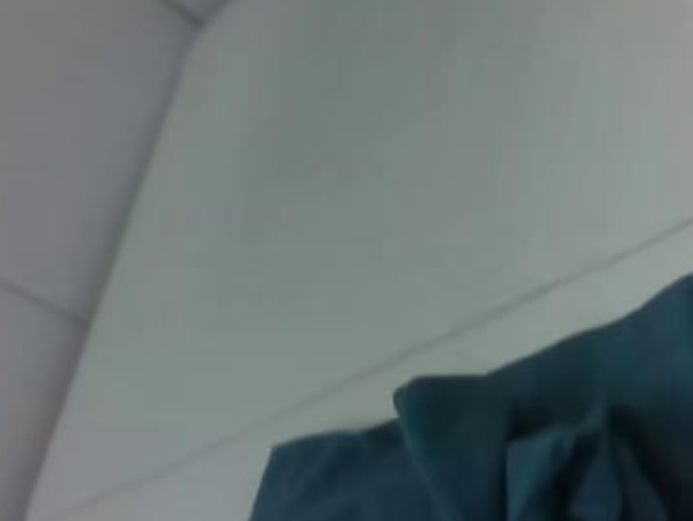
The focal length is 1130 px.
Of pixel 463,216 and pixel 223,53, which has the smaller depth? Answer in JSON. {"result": "pixel 463,216"}
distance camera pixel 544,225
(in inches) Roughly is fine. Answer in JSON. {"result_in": 21}
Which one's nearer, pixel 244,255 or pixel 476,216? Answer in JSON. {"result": "pixel 476,216"}
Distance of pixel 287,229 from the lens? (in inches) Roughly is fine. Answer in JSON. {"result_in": 31}
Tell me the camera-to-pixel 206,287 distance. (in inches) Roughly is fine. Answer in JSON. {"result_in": 34}
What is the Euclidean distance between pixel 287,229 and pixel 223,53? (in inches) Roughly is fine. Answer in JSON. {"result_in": 17}
